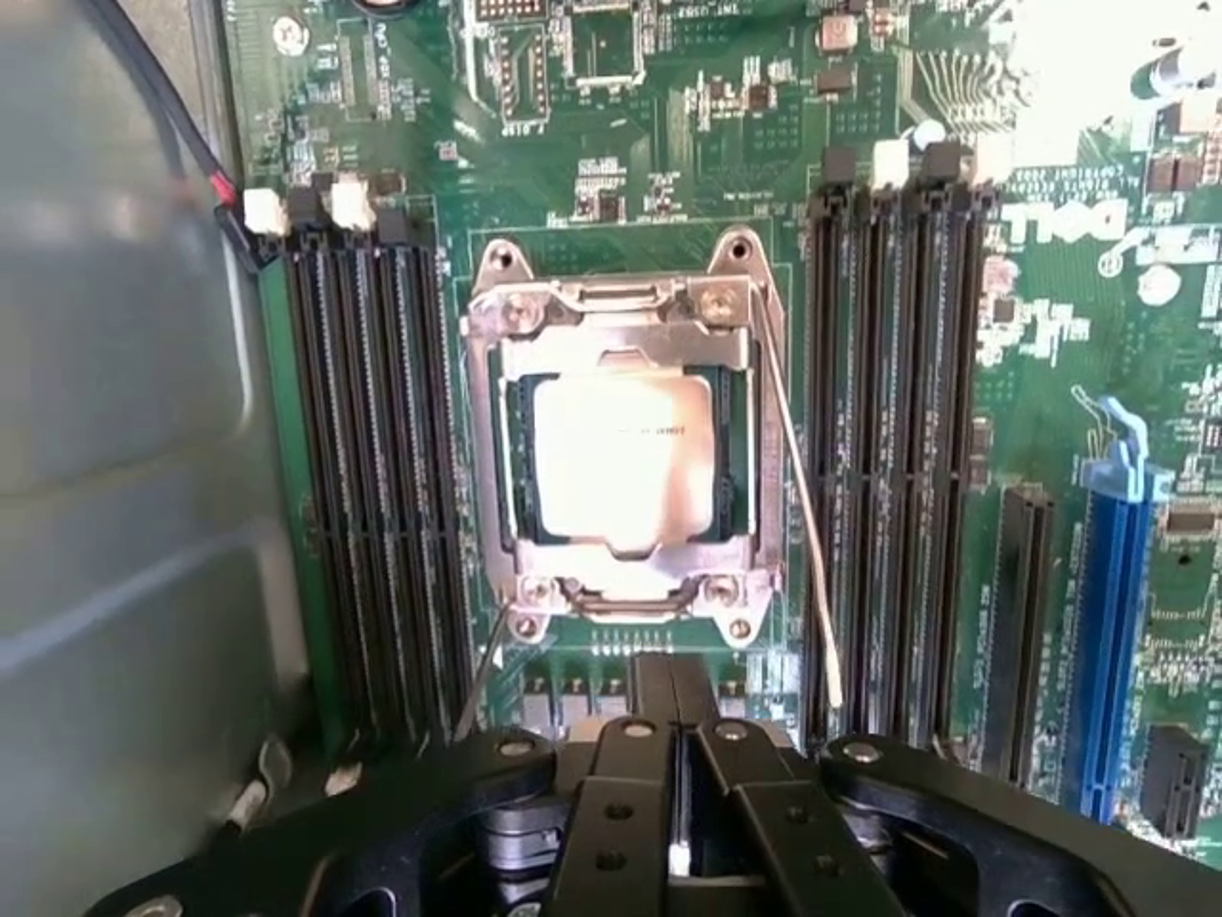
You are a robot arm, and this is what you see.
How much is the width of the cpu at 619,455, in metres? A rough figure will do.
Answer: 0.04 m
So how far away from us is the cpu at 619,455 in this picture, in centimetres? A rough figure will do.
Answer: 18 cm
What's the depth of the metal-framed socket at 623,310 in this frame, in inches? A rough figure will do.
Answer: 7 in
